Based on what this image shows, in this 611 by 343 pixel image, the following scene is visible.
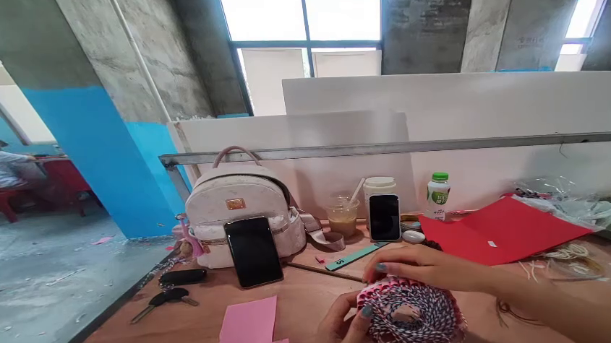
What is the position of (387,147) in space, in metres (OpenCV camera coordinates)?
(0.209, -0.082, 0.566)

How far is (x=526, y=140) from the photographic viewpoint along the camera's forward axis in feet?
1.778

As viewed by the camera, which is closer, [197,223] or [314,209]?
[197,223]

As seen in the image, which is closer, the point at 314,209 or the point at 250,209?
the point at 250,209

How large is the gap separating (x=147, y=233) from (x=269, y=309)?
2878 millimetres

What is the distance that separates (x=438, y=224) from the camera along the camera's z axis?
1.875 feet

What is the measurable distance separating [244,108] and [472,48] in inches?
118.83

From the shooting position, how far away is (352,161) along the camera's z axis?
645 millimetres

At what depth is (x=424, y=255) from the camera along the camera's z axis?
0.227 metres

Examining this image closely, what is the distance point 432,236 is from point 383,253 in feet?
1.258

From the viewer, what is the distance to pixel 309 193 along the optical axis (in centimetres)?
69.0

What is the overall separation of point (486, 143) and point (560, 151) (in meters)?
0.272

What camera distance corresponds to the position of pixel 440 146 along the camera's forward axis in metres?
0.546

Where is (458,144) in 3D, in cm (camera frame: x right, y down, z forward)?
(38.9, -9.6, 53.9)

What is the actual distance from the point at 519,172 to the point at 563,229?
0.270 meters

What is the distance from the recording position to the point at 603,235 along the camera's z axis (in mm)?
409

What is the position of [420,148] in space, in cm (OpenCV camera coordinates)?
(29.3, -7.9, 55.5)

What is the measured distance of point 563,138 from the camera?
54.4 cm

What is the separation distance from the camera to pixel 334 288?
0.375 m

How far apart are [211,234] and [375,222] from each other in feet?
1.686
